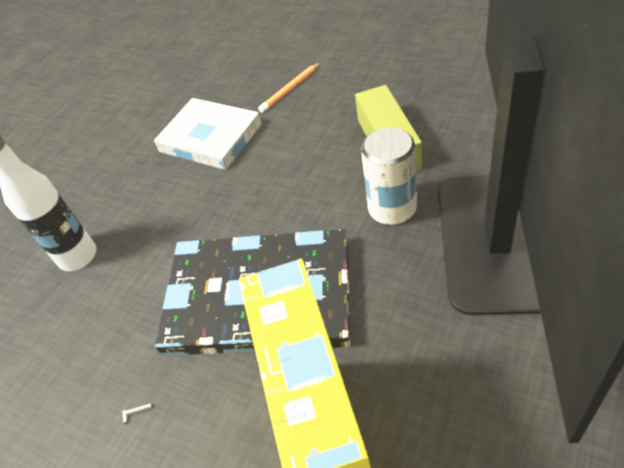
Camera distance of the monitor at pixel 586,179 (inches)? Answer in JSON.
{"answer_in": 16.3}

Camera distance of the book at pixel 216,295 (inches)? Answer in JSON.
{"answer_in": 28.6}

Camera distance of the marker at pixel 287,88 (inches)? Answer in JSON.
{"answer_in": 39.5}

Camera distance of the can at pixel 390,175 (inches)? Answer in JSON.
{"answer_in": 27.9}

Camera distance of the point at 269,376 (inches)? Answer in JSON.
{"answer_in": 17.5}

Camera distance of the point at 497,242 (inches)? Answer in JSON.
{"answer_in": 27.7}

